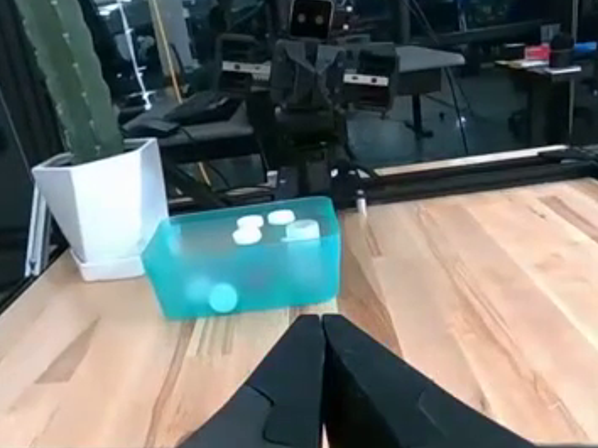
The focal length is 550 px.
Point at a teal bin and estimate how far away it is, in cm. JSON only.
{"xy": [235, 259], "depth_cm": 48.7}
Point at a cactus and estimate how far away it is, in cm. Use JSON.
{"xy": [58, 32], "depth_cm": 57.1}
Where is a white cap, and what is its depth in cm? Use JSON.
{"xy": [281, 217], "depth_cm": 56.5}
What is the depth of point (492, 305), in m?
0.460
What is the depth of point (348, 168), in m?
0.772
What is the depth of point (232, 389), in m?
0.401
